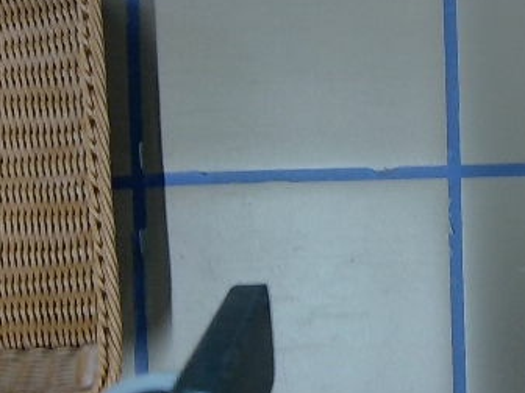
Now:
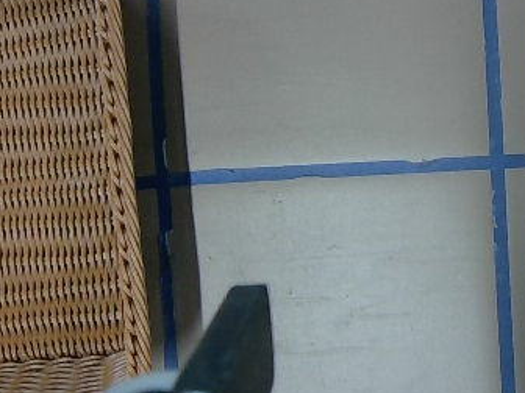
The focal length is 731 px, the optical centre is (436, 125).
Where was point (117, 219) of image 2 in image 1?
[94, 216]
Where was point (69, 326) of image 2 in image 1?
[45, 319]
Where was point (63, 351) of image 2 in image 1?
[38, 342]
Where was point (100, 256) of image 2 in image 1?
[76, 252]
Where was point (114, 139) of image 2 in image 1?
[93, 141]
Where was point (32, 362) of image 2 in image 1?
[8, 352]
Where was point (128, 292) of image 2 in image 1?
[102, 287]
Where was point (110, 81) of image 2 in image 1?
[90, 86]
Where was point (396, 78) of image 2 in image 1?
[361, 90]
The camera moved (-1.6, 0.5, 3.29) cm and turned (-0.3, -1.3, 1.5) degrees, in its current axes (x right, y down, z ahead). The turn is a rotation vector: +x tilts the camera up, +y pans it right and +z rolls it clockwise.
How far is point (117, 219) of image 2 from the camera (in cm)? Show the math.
Match in image 1: (94, 216)
Lens distortion: small
Without the rotation = (94, 216) rotated by (0.3, 1.3, -1.5) degrees = (117, 220)
Disparity in y = 220 − 219 = 1 px, too small to triangulate
Depth by eye ≈ 46.6 cm
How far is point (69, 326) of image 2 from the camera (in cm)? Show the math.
Match in image 1: (45, 319)
Lens distortion: small
Without the rotation = (45, 319) rotated by (0.3, 1.3, -1.5) degrees = (72, 322)
Disparity in y = 322 − 326 = -4 px, too small to triangulate
Depth by eye ≈ 50.8 cm
